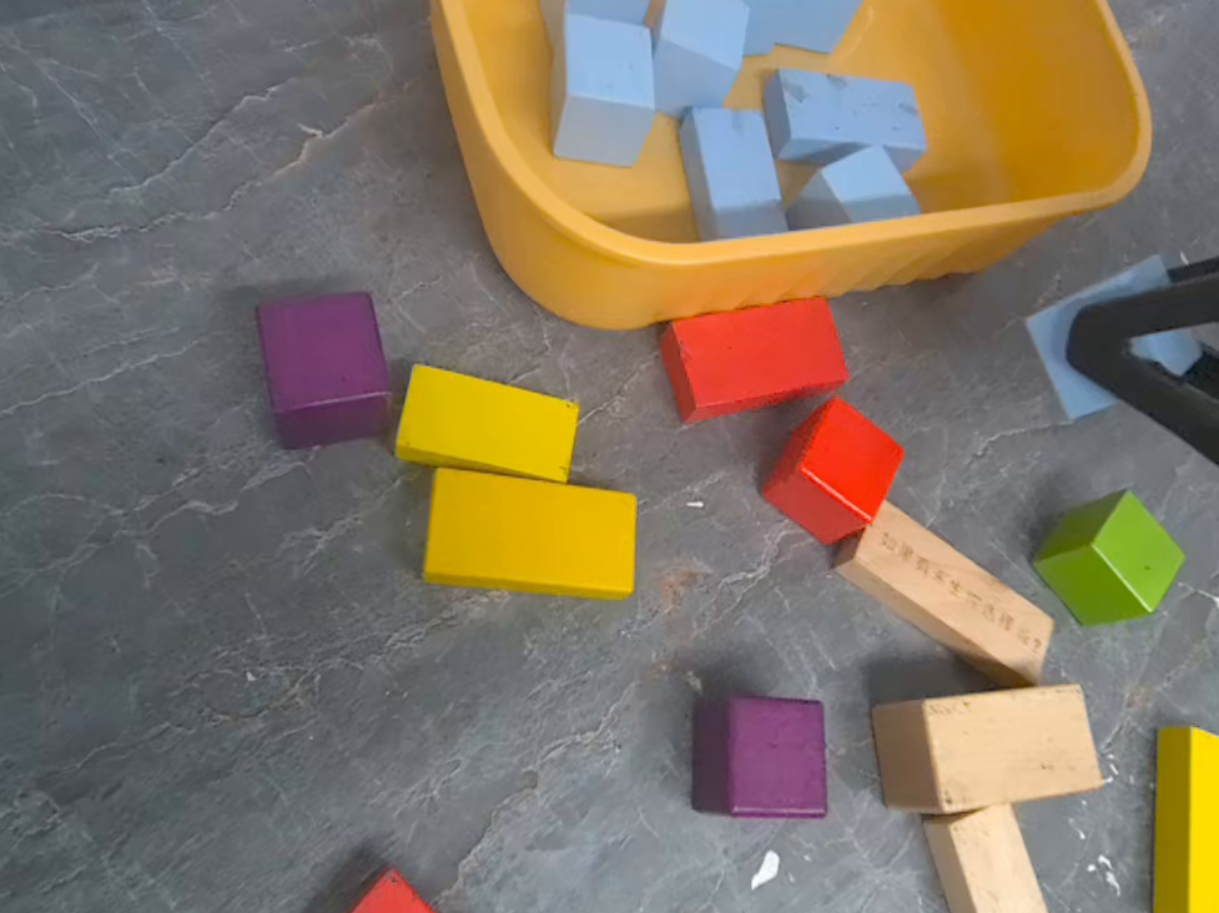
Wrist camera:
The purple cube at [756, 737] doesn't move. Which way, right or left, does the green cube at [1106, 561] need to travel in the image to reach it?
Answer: Left
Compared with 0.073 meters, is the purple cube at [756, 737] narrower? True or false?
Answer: True
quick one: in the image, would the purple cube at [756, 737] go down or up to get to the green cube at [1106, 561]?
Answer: Up
